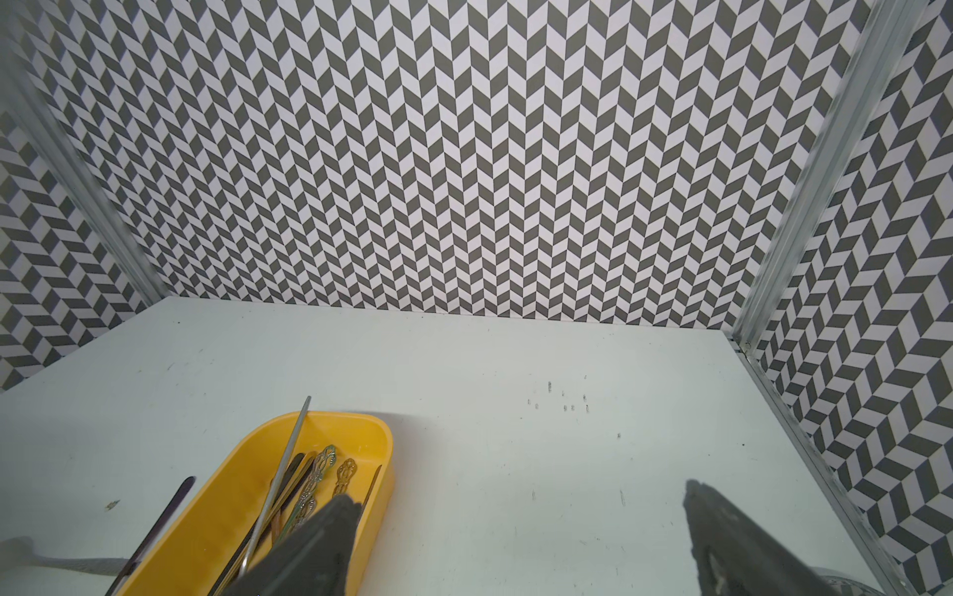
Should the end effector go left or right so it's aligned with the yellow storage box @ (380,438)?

Left.

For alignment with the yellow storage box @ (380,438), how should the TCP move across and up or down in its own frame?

Left: 5.3in and down: 7.9in.

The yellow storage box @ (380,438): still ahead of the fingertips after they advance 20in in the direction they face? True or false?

False.

